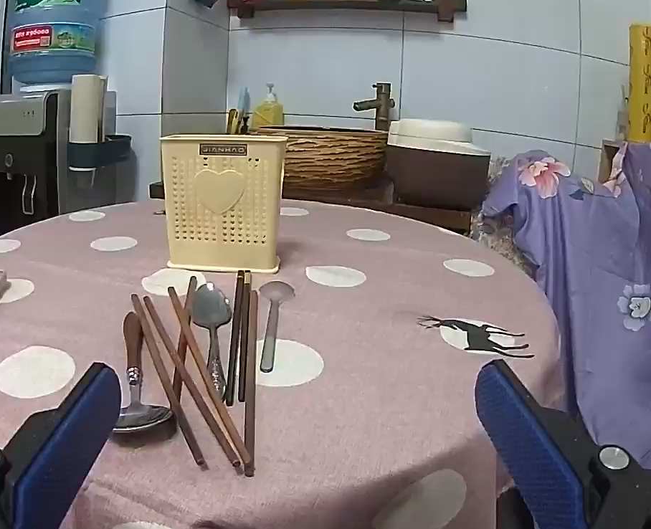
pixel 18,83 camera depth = 92.2 centimetres.
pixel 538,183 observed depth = 85.7 centimetres.
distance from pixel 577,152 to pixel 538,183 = 56.1 centimetres.
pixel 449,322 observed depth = 41.3 centimetres.
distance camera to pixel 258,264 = 50.9 centimetres.
